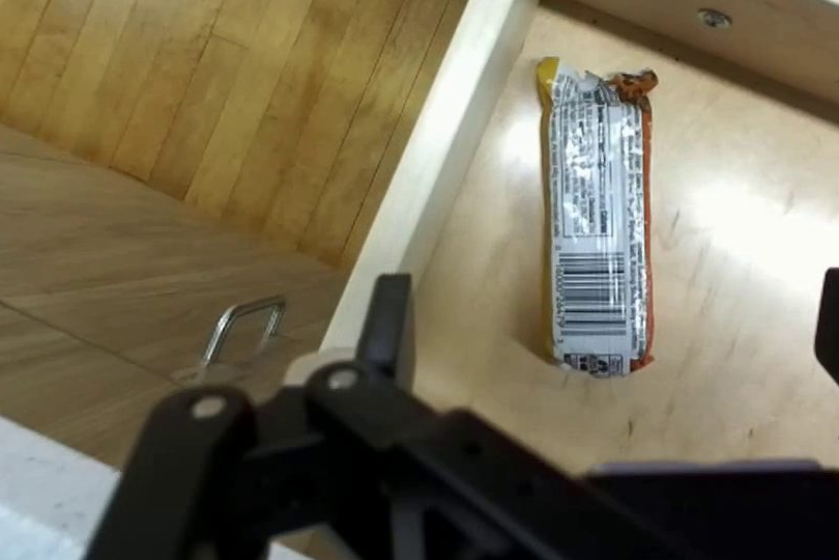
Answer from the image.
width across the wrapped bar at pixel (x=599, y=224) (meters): 0.040
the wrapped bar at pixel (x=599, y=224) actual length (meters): 0.118
